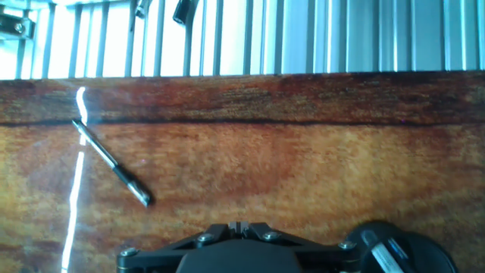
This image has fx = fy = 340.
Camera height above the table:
42 centimetres
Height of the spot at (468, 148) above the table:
0 centimetres
